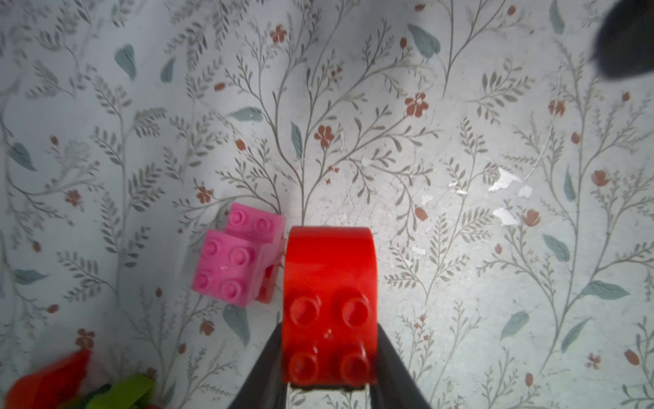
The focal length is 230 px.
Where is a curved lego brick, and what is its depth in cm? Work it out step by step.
Pixel: (330, 273)
Opposite edges: (283, 307), (376, 308)
Size in pixels = √((376 - 283)² + (308 - 307)²) = 93 px
Real size ≈ 3.1 cm
Depth = focal length · real size / size in pixels = 230 · 3.1 / 93 = 7.7 cm
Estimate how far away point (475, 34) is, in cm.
18.2
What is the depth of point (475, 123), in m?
0.18
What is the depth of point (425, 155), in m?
0.18
